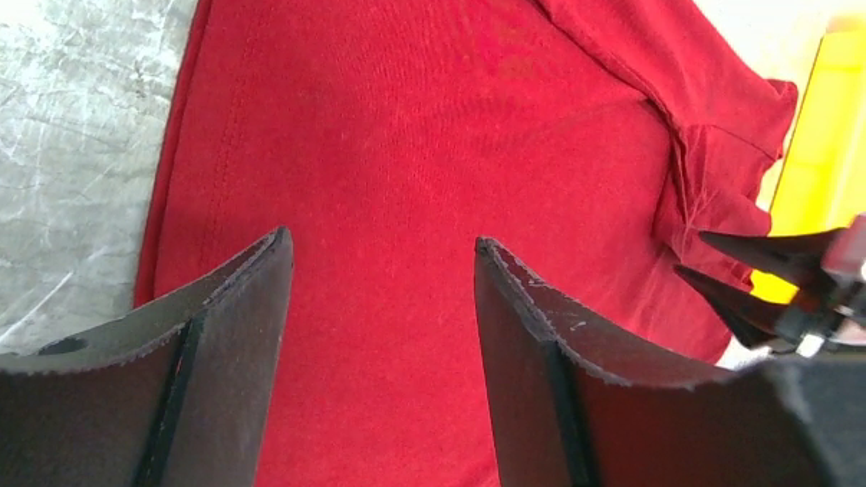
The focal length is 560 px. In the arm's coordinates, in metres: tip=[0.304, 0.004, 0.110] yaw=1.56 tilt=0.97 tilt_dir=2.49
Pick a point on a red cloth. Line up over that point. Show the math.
Red cloth: pixel (440, 55)
Spot straight below the gripper: (228, 192)
Offset right in the picture ~ 0.111 m
Offset up in the picture ~ 0.058 m
Picture right, in the arm's axes = (cos(yaw), sin(yaw)) = (cos(1.56), sin(1.56)) = (0.011, 1.000)
Picture up, in the arm's axes = (-sin(yaw), cos(yaw)) = (-1.000, 0.011)
Move = offset right * picture right + offset up * picture up = 0.111 * (0.011, 1.000) + 0.058 * (-1.000, 0.011) = (-0.057, 0.112) m
Target = tip + move = (0.304, 0.004) + (-0.057, 0.112) = (0.247, 0.116) m
Length of the move = sqrt((-0.057)**2 + 0.112**2) = 0.126 m
Lined up already (within 0.02 m)? 0.126 >= 0.02, so no
